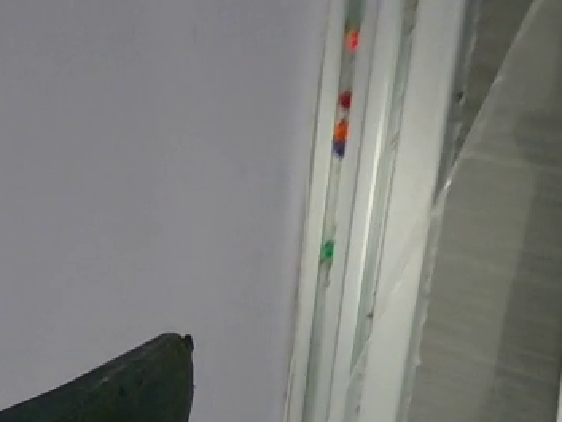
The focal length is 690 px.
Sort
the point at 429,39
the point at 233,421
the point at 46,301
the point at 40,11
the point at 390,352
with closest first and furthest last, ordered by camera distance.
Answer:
the point at 40,11
the point at 46,301
the point at 429,39
the point at 390,352
the point at 233,421

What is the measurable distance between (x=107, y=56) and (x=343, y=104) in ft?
0.505

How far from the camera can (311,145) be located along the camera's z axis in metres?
0.375

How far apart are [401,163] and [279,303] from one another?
0.121m

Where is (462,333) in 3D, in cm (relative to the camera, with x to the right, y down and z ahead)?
(8.2, 5.5, 29.8)

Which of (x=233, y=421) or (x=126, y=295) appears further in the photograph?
(x=233, y=421)

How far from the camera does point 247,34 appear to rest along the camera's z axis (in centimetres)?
30.2

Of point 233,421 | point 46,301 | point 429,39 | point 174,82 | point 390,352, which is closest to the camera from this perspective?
point 46,301

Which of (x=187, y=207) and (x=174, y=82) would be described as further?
(x=187, y=207)

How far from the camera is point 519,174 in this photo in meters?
0.267

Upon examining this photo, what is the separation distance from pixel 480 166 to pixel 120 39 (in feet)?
0.466

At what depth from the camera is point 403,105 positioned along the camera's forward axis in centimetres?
30.7

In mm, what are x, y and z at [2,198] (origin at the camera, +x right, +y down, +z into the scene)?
(-77, -3, 212)

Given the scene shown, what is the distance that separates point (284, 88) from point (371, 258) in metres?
0.092

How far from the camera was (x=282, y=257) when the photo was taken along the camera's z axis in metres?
0.379

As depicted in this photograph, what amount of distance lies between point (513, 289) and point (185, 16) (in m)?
0.167

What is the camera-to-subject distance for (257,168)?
337 mm

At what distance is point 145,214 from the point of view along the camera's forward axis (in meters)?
0.274

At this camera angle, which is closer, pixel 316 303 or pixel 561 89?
pixel 561 89

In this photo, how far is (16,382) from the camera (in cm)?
23.4

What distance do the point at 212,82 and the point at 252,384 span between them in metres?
0.178

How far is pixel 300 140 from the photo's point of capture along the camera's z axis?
0.363 metres

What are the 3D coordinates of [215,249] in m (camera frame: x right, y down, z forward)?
(-0.028, 0.018, 0.325)
